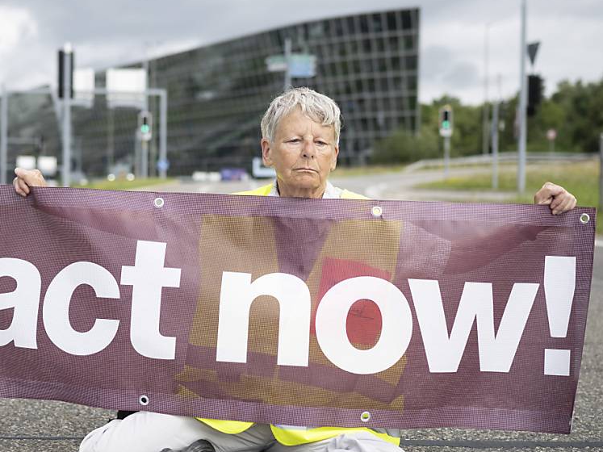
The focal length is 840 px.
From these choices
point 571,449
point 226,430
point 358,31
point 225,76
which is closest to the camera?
point 226,430

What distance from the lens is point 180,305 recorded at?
8.82ft

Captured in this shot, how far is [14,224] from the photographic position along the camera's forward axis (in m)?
2.80

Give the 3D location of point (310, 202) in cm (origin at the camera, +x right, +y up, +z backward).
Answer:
(3, 8, -273)

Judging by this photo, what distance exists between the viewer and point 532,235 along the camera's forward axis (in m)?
2.80

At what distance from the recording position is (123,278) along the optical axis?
8.91ft

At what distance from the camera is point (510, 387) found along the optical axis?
8.96ft

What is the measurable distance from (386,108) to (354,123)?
2901mm

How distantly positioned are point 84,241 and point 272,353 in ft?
2.38

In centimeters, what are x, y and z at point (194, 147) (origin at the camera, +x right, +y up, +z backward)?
(-1020, 748, -7931)

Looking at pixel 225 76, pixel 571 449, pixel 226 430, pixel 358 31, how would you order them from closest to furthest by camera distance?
pixel 226 430
pixel 571 449
pixel 358 31
pixel 225 76

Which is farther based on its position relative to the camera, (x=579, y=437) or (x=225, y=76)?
(x=225, y=76)

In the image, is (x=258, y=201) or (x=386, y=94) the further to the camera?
(x=386, y=94)

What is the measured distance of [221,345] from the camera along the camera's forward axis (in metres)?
2.65

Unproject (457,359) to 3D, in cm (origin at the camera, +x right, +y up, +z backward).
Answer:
(50, -43, -271)

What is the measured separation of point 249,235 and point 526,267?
916 millimetres

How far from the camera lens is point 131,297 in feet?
8.88

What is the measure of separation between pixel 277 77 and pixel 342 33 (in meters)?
7.79

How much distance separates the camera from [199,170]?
77769mm

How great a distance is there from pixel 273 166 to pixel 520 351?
1.01m

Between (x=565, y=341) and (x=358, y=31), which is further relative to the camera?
(x=358, y=31)

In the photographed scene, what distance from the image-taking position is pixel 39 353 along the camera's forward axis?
273cm

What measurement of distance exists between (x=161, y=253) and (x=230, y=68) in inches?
2918
